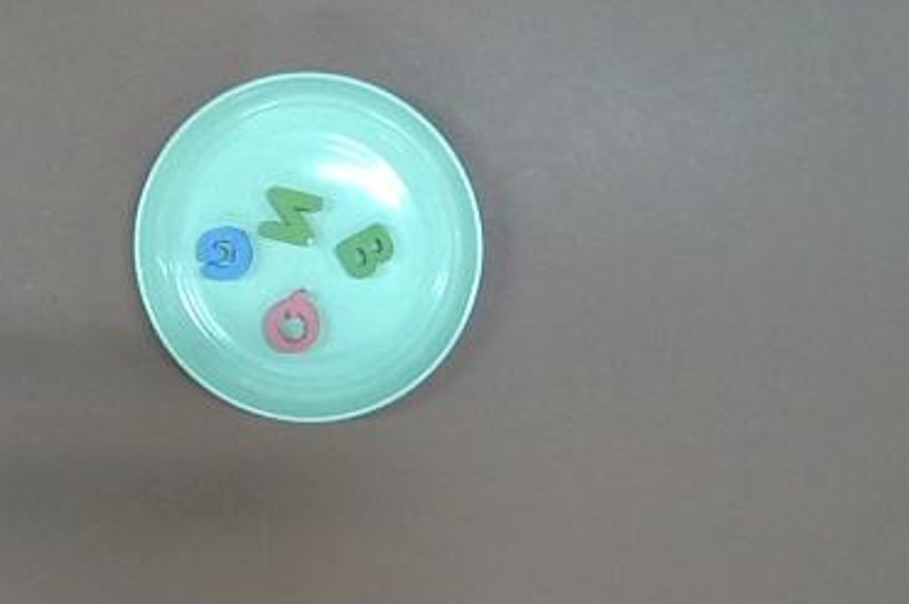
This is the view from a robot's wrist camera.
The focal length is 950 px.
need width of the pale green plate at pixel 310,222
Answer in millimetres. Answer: 198 millimetres
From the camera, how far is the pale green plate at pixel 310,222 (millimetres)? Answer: 561 millimetres
